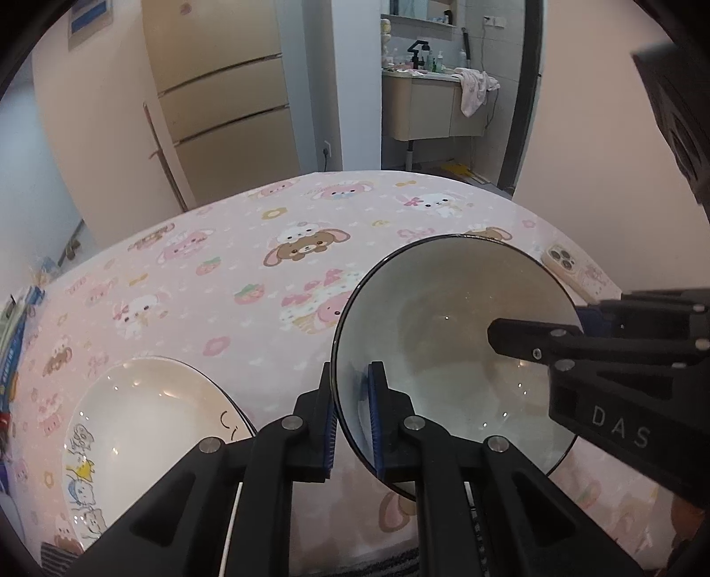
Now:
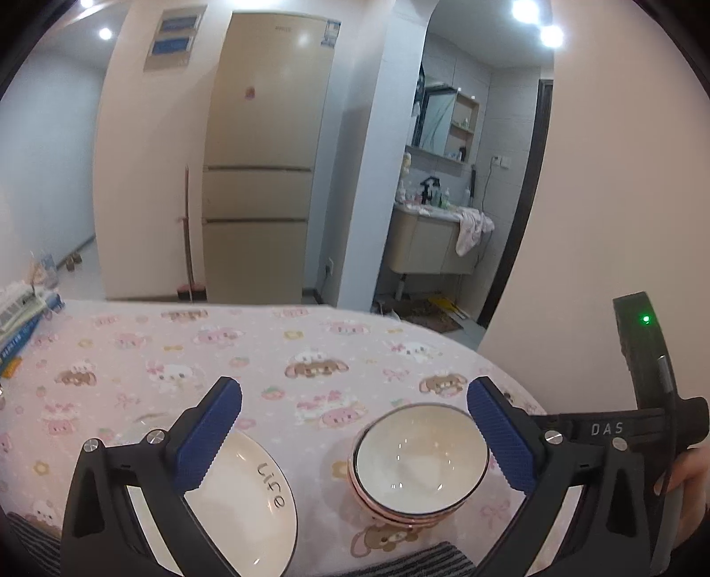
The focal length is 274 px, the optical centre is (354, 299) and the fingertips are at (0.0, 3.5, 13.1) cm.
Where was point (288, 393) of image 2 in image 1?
[269, 288]
